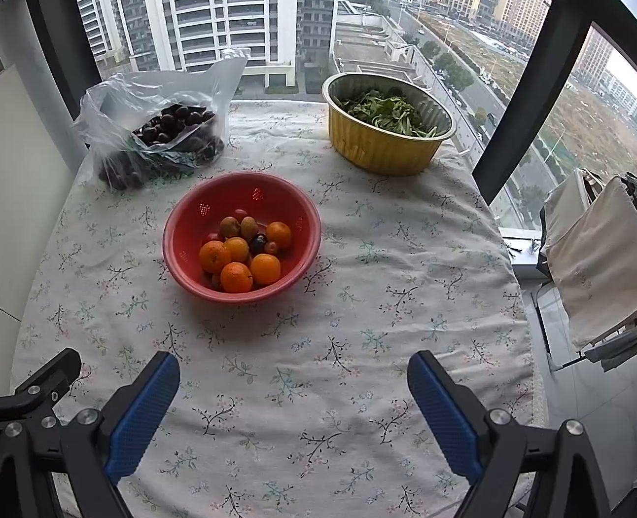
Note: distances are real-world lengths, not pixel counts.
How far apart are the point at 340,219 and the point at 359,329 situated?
166 millimetres

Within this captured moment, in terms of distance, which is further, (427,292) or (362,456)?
(427,292)

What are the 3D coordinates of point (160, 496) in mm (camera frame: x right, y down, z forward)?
(-172, 270, 228)

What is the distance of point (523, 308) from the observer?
391 millimetres

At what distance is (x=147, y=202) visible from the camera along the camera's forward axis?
434 mm

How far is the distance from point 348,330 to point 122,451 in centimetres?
31.1

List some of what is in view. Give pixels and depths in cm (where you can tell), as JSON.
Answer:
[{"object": "red bowl", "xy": [192, 224], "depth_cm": 38.1}, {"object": "laundry rack", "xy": [606, 263]}]

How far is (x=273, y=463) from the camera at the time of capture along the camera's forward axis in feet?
0.894

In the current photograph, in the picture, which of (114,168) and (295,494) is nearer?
(295,494)

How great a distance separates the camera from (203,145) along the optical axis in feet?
1.524

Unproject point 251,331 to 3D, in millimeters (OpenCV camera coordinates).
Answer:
(-80, 87, 347)

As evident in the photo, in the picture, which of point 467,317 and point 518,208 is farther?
point 518,208

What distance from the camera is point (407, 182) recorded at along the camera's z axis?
499 mm

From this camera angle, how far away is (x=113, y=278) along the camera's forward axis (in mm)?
358

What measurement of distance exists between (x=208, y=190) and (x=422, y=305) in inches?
12.84

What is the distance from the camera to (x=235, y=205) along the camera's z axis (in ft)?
1.375

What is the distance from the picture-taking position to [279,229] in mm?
384

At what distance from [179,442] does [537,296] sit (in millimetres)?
1650
